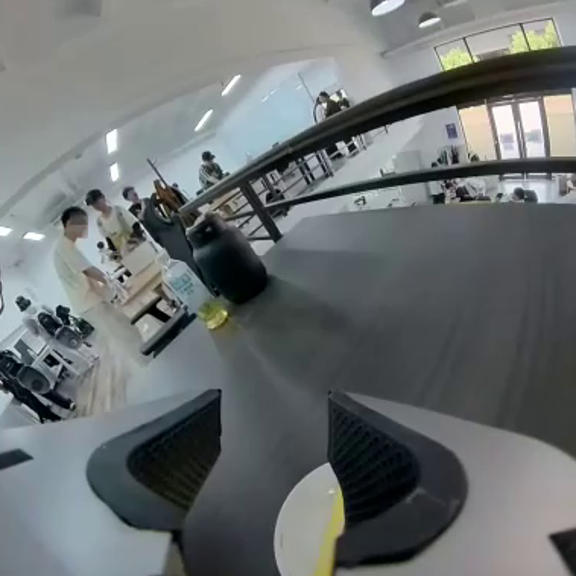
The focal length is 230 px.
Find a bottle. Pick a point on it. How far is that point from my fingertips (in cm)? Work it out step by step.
Where the fingertips would meet: pixel (257, 394), depth ≈ 10.7 cm
Bottle: pixel (181, 280), depth ≈ 46.7 cm
Forward = object depth - fingertip depth = 46.7 - 10.7 = 36.0 cm
Right of the fingertips ≈ -18.4 cm
Down from the fingertips ≈ -6.5 cm
Straight-line distance = √(forward² + right² + down²) = √(36.0² + (-18.4)² + (-6.5)²) = 40.9 cm
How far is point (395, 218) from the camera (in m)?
0.485
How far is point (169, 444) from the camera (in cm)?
6.1
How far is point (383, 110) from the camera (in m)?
0.428
